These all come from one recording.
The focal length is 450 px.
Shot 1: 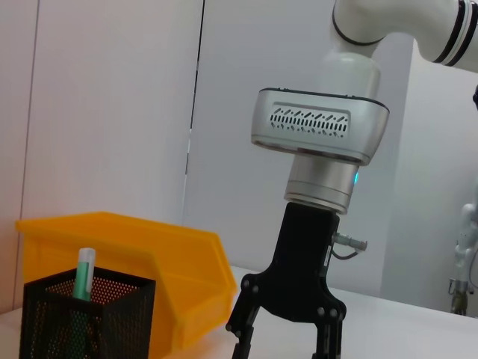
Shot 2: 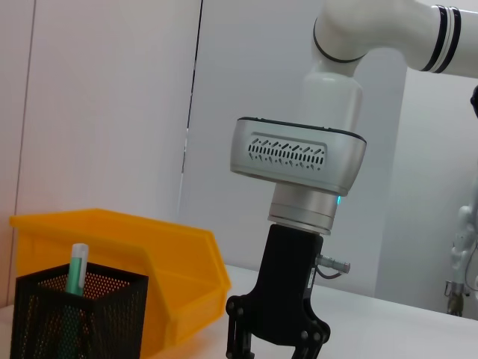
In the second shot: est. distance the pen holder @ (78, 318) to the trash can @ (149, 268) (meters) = 0.12
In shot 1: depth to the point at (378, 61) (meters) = 0.82
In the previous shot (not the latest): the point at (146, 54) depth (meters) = 0.75
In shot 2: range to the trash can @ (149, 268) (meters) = 0.43
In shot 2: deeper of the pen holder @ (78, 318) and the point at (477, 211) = point at (477, 211)
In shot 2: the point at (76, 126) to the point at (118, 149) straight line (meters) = 0.10
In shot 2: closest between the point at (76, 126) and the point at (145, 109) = point at (76, 126)
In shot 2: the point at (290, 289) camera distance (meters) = 0.36
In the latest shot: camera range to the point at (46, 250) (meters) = 0.48
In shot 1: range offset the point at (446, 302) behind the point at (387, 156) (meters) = 1.53
